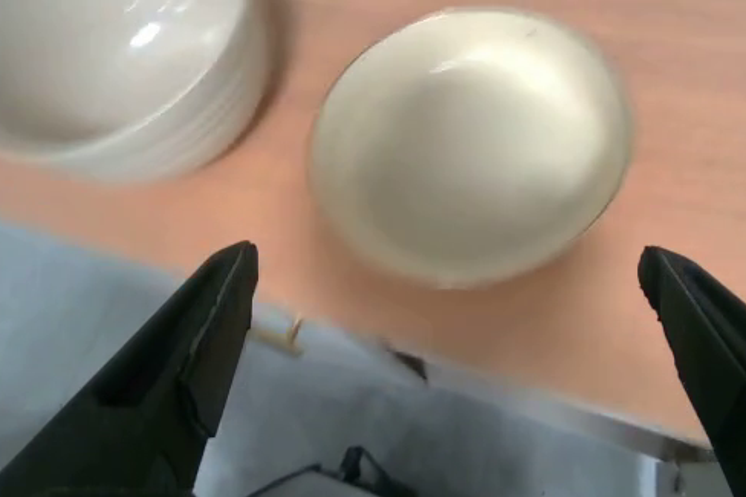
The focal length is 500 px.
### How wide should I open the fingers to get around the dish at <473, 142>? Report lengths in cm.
Approximately 14.9 centimetres

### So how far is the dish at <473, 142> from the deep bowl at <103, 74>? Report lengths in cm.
Approximately 20.1 centimetres

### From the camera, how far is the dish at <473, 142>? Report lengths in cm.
Approximately 25.3 centimetres

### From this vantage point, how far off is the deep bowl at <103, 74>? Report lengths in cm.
Approximately 26.8 centimetres

